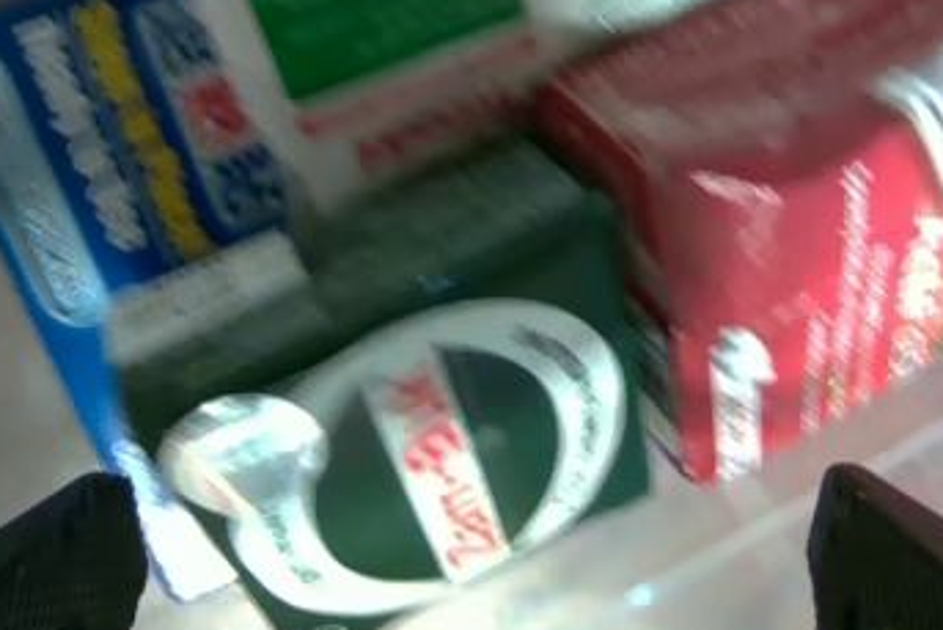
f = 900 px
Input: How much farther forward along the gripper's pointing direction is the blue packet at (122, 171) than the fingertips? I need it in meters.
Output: 0.054 meters
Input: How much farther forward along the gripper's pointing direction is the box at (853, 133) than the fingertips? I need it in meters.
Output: 0.030 meters
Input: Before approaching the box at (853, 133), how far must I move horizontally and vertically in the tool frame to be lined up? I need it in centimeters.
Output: right 4.9 centimeters; up 3.2 centimeters
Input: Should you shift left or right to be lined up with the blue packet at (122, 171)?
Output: left
